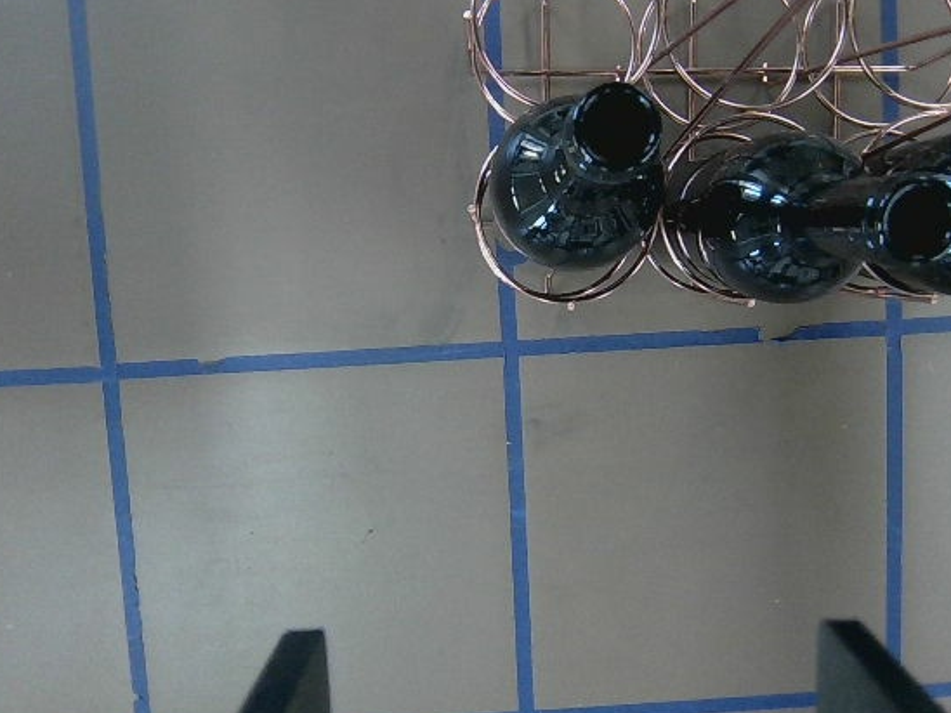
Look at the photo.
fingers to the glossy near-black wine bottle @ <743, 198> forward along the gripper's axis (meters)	0.17
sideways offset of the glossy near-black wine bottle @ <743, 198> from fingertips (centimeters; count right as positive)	8
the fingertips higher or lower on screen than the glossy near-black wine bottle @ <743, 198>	lower
